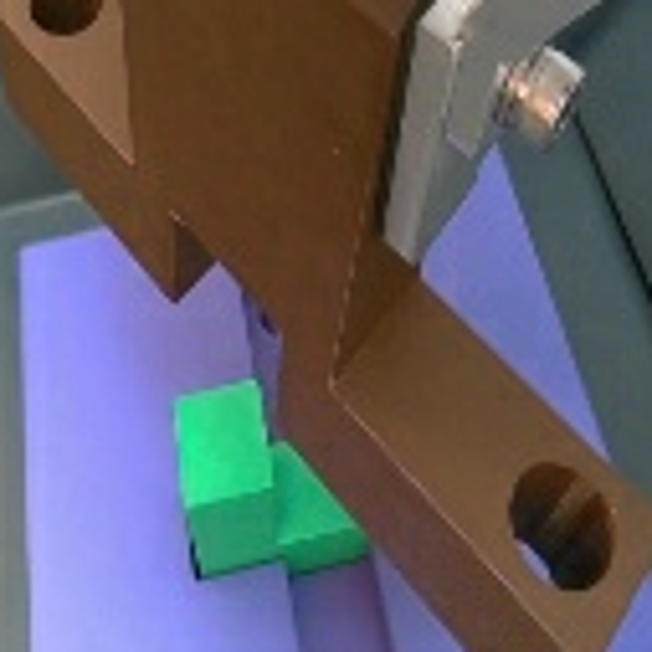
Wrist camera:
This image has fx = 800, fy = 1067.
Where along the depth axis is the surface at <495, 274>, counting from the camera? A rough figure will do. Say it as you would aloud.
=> thirty-six centimetres
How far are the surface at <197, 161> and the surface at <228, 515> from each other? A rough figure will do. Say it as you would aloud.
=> fourteen centimetres
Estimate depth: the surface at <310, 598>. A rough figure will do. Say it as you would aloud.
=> thirty-three centimetres
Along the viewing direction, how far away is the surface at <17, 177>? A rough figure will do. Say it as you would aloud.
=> forty-two centimetres
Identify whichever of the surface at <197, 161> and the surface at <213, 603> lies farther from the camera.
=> the surface at <213, 603>
